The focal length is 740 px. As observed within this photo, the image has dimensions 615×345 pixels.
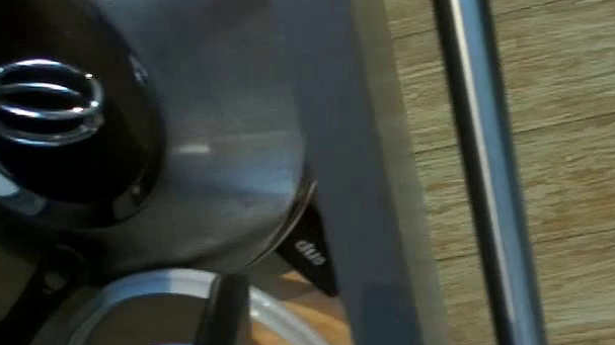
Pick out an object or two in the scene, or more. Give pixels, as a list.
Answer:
- handle bar (484,106)
- steel lid (202,56)

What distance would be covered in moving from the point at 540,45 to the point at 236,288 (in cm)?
77.1

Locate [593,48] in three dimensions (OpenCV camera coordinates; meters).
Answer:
(0.319, -0.138, 0.843)

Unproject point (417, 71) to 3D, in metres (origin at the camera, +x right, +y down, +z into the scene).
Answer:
(0.128, -0.116, 0.869)

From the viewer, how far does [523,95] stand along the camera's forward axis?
0.862m

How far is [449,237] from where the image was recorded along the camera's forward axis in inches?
35.55

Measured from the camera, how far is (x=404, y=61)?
2.851 ft

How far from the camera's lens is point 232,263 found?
1.180ft

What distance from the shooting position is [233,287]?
0.492ft

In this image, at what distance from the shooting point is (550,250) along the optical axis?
89.1 cm

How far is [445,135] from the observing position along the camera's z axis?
880 millimetres

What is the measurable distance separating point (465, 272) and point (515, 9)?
1.031 ft

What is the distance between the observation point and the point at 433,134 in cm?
88.1
